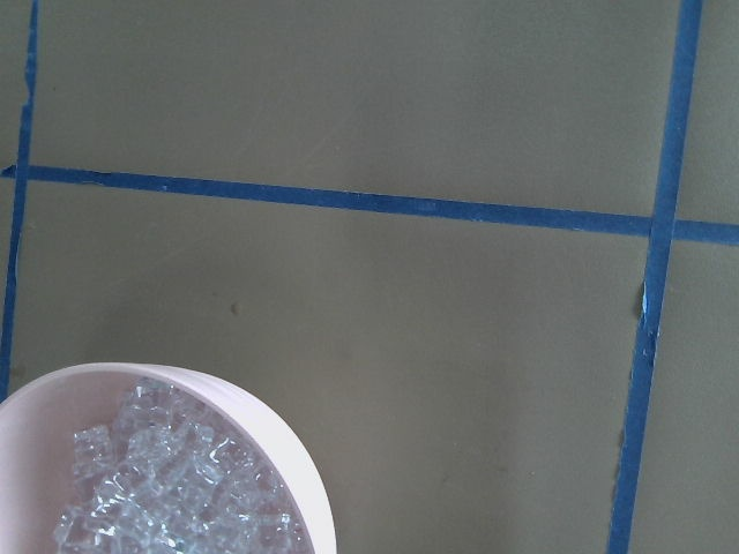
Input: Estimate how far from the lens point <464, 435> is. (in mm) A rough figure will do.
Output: ~300 mm
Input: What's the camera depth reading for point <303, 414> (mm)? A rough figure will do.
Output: ~323 mm
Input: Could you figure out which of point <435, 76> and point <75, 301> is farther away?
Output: Point <75, 301>
